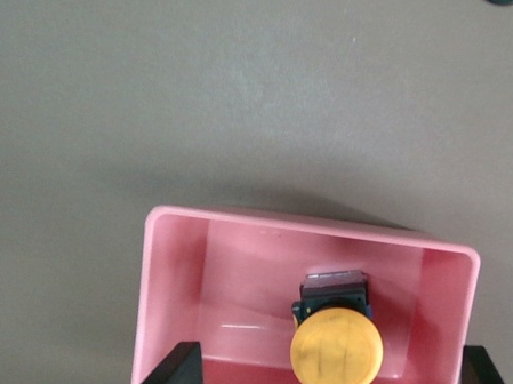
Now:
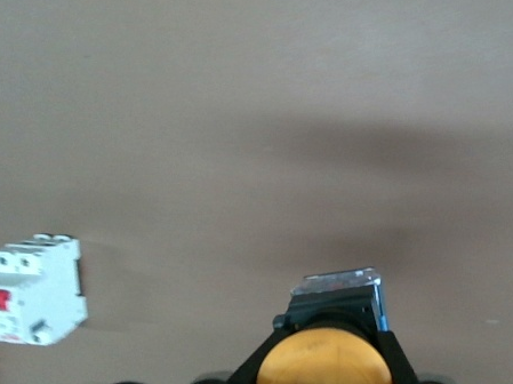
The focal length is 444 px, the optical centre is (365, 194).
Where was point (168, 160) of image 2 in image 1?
out of view
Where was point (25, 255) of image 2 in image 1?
out of view
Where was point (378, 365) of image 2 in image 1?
moved
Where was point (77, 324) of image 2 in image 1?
out of view
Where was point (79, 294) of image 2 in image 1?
out of view
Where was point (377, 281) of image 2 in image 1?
moved
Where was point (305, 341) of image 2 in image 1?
moved
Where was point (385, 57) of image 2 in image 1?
out of view
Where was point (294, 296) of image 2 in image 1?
moved
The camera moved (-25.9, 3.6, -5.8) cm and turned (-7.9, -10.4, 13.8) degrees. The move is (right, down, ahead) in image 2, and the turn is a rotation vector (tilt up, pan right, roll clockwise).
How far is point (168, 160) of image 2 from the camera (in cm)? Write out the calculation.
Match in image 1: out of view, so can't triangulate
Depth by eye: about 34.7 cm
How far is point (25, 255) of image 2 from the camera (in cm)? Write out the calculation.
Match in image 1: out of view, so can't triangulate
Depth by eye: about 32.5 cm
